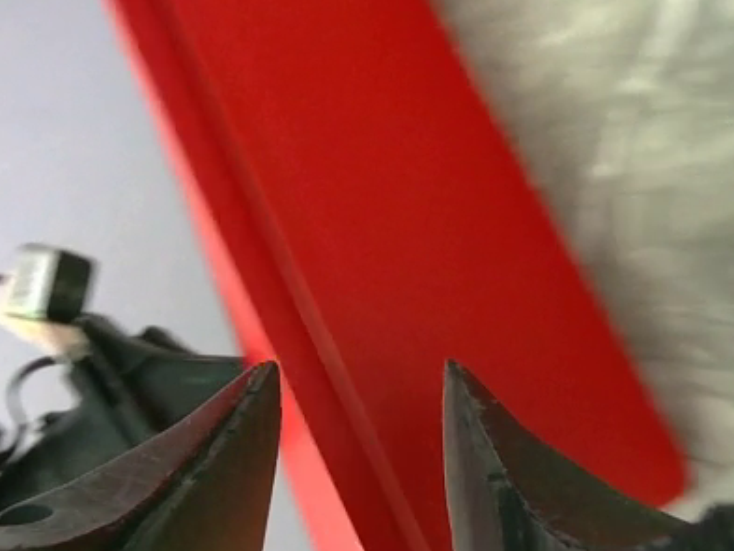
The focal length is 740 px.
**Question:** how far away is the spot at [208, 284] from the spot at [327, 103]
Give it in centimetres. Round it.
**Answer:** 64 cm.

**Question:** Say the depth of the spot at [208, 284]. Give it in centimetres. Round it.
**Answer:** 79 cm.

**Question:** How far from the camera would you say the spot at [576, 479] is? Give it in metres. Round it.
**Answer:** 0.09 m.

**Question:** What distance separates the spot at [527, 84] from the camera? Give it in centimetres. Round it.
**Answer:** 17 cm.

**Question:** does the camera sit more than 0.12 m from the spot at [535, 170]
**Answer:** Yes.

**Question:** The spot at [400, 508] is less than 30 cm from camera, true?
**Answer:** Yes.

